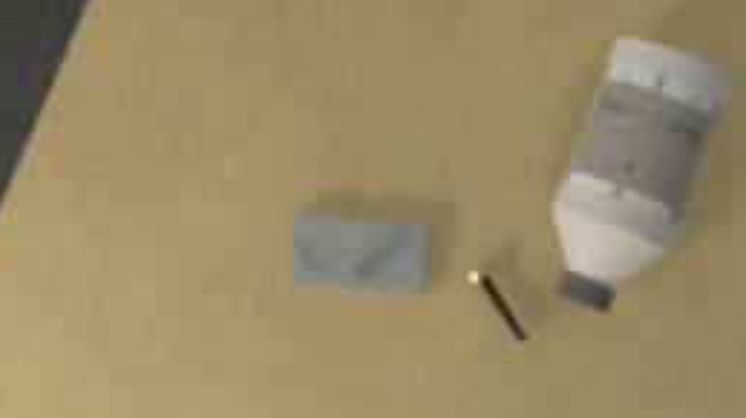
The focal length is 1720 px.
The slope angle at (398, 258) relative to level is 0 deg.
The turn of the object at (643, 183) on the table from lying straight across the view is 69 deg.
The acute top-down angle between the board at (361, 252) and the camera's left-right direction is 5 deg.
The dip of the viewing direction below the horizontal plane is 87 deg.
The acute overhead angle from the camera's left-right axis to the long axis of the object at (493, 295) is 57 deg.
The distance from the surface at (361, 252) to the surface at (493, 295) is 7.7cm.
